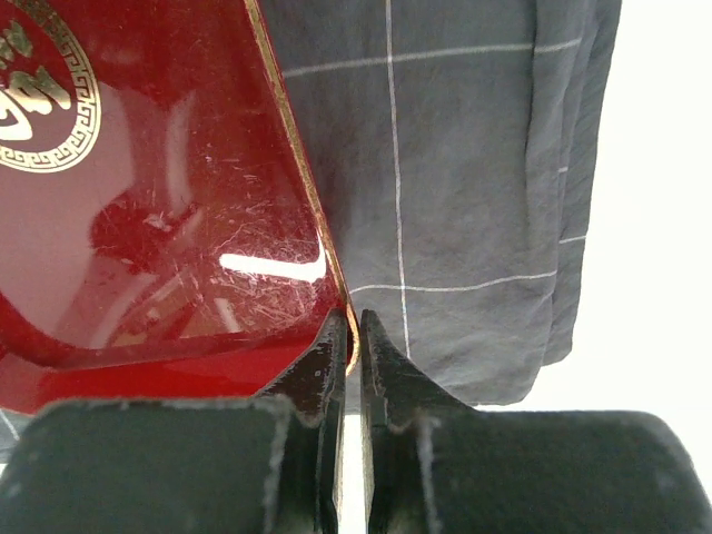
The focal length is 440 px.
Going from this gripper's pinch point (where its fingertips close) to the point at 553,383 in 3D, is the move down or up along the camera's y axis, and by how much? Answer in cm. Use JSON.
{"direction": "down", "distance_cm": 4.5}

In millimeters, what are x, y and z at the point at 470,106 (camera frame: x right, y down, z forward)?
(36, -52, 141)

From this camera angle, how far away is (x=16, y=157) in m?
0.135

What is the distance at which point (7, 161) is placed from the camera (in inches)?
5.36

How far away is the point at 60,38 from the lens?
0.381 feet

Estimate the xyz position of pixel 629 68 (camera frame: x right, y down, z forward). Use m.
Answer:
(0.090, -0.066, 0.144)

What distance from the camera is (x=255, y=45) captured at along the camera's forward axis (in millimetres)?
114

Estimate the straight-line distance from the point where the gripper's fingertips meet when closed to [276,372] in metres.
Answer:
0.043

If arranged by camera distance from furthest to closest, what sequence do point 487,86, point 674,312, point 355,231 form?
1. point 674,312
2. point 355,231
3. point 487,86

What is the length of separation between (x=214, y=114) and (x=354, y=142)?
0.148 ft

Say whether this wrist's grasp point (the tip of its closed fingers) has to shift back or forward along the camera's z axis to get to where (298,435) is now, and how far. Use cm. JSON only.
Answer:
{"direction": "back", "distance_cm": 11.3}

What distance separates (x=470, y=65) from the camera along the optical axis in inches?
5.26

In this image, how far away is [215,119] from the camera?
127 mm

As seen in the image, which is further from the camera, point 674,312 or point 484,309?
point 674,312

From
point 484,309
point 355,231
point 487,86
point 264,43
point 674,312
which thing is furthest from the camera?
point 674,312

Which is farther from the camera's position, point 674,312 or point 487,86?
point 674,312

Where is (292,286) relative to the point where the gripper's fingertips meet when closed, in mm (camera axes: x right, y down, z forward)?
(-22, -10, 8)

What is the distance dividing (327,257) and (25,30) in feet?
0.336

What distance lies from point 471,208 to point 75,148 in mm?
133

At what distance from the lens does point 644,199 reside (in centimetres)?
17.3

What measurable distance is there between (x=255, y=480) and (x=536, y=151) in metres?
0.148

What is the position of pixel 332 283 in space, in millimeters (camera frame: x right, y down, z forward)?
(-10, 6, 154)

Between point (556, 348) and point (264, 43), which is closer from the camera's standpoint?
point (264, 43)

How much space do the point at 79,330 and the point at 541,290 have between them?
0.629 ft

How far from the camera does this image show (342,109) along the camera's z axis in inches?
5.51

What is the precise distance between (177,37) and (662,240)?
0.651 feet

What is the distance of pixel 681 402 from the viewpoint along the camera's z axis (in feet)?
0.823
